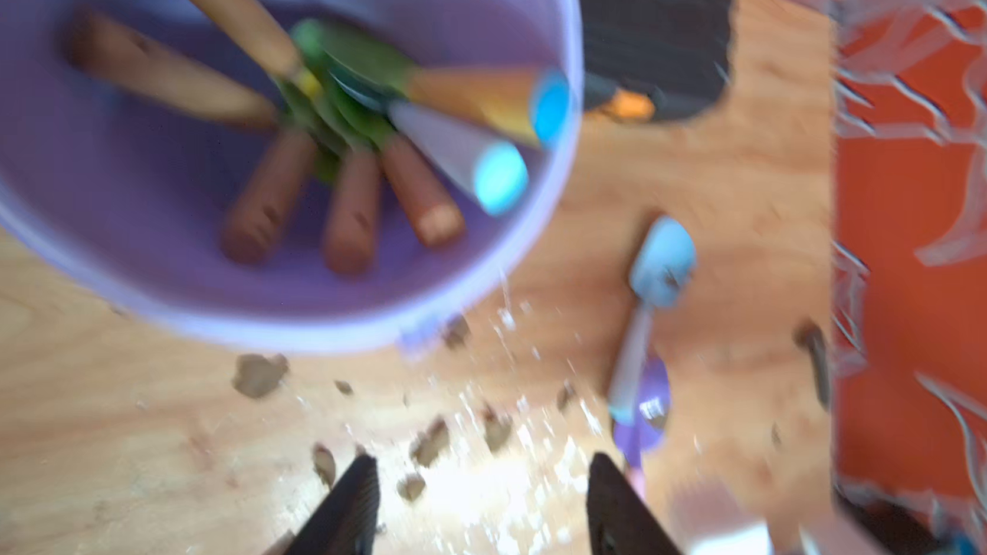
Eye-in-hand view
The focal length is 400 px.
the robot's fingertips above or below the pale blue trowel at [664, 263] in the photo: below
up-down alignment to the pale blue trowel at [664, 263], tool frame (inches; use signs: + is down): 4.7
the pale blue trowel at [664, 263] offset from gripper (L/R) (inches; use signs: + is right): 8.1
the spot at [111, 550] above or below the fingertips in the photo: below
